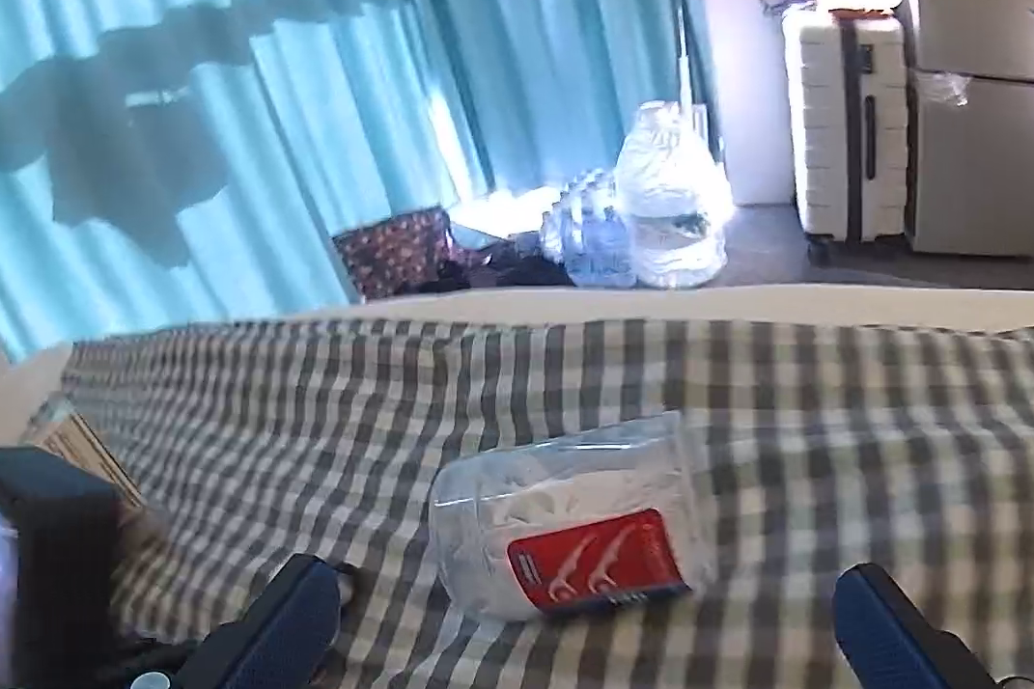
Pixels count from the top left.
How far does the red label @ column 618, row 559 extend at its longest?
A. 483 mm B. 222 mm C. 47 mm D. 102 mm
C.
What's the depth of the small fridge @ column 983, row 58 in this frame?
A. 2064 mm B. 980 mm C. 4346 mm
B.
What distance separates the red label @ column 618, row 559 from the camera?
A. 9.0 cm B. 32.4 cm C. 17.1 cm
C.
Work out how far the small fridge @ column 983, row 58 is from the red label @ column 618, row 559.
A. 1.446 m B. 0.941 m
A.
